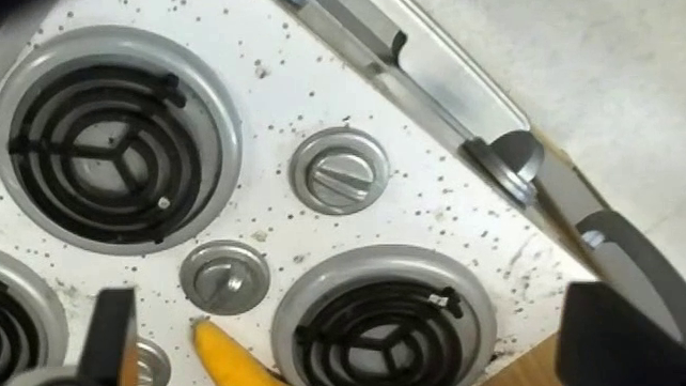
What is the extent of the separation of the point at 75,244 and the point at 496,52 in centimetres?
75.2

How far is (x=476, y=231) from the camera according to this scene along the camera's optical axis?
18.55 inches

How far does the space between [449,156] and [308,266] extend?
104 millimetres

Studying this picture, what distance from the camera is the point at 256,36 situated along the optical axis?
1.316 feet

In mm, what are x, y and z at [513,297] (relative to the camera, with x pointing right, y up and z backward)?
(101, -64, -496)

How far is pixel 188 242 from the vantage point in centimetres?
45.5

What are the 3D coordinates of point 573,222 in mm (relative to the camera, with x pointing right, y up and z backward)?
(155, -21, -572)

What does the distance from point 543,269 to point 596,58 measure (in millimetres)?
671

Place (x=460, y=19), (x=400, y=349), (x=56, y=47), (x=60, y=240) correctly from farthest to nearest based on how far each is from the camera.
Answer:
(x=460, y=19), (x=400, y=349), (x=60, y=240), (x=56, y=47)

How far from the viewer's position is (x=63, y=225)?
0.43 m

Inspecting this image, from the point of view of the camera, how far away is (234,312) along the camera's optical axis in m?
0.47

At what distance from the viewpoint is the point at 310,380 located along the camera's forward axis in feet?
1.60

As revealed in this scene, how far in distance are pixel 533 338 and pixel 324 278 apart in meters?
0.14

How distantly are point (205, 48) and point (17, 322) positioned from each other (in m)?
0.20

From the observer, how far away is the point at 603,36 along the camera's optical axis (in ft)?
3.54

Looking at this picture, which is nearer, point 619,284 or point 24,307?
point 24,307

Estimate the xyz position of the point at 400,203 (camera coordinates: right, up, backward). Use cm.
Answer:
(3.1, -0.6, -45.7)

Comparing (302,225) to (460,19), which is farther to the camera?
(460,19)

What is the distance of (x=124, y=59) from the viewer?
0.39m

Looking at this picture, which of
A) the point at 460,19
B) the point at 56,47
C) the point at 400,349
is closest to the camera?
the point at 56,47

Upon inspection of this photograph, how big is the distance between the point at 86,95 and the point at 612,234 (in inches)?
14.67

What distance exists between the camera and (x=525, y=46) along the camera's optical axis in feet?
3.51

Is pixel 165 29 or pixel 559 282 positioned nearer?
pixel 165 29
